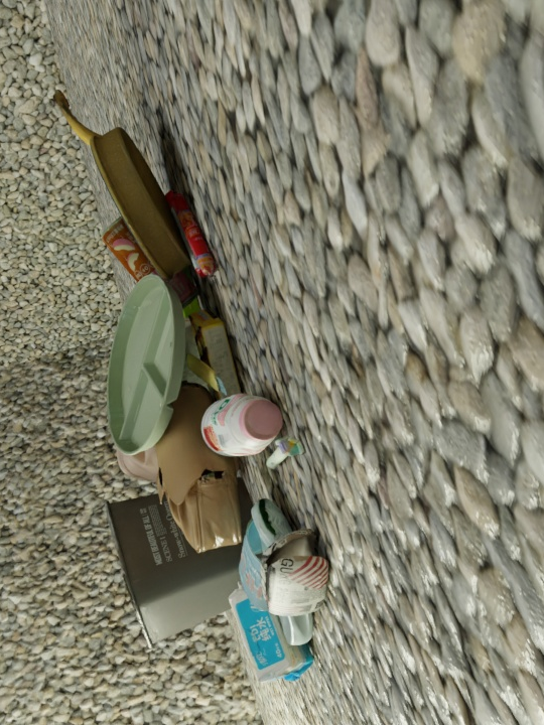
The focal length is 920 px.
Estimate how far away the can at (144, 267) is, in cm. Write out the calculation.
Edges: (102, 238), (197, 310)
True size ≈ 16.2 cm
Size in the image = √((197 − 102)² + (310 − 238)²) = 119 px
Distance = focal length × true size / size in the image = 920 × 16.2 / 119 = 125.2 cm
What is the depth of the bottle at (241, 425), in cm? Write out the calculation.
Edges: (200, 425), (283, 425)
True size ≈ 8.8 cm
Size in the image = 283 − 200 = 83 px
Distance = focal length × true size / size in the image = 920 × 8.8 / 83 = 97.5 cm
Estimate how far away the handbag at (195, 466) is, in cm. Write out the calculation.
Edges: (189, 383), (205, 551)
True size ≈ 20.9 cm
Size in the image = √((205 − 189)² + (551 − 383)²) = 169 px
Distance = focal length × true size / size in the image = 920 × 20.9 / 169 = 113.8 cm
